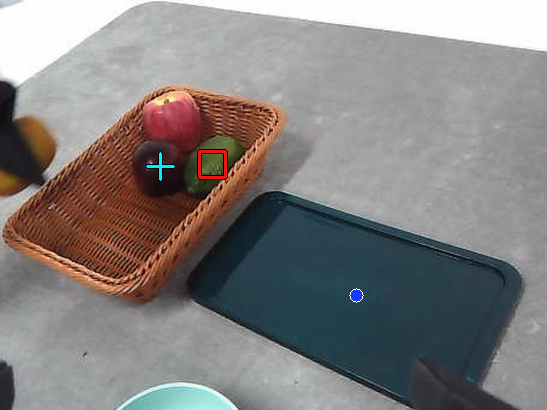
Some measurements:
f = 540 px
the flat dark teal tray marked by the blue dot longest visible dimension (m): 0.272
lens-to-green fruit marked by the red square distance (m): 0.569
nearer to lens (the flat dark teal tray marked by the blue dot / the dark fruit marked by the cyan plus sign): flat dark teal tray
